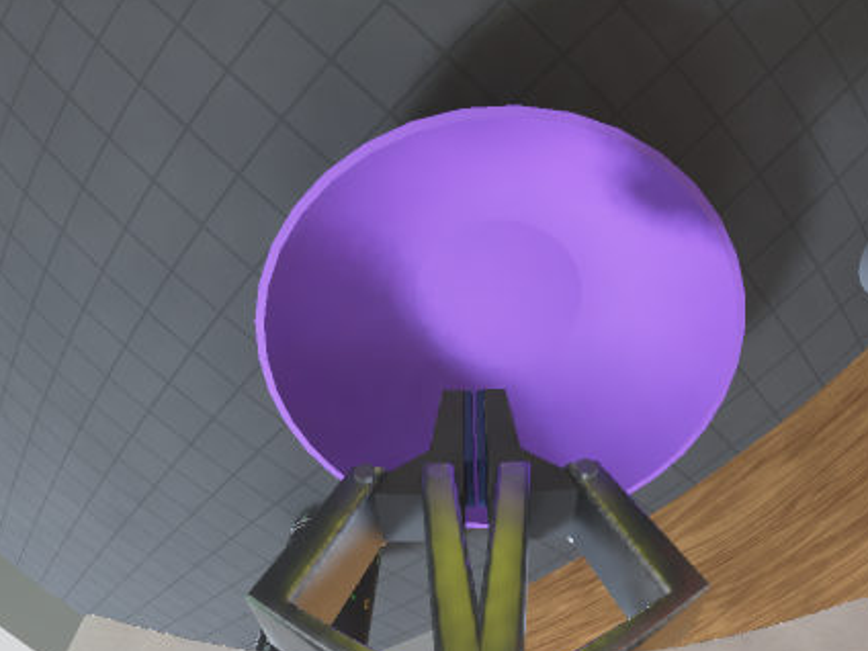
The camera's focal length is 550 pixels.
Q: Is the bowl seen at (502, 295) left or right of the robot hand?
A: right
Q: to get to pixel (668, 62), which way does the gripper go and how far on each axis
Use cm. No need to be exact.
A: 7cm to the right, 9cm up, 8cm forward
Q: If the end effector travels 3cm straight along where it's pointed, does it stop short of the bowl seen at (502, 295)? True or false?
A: true
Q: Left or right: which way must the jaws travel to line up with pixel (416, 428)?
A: left
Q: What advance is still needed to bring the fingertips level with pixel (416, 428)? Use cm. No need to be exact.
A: approx. 6cm
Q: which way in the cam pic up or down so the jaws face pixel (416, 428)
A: down
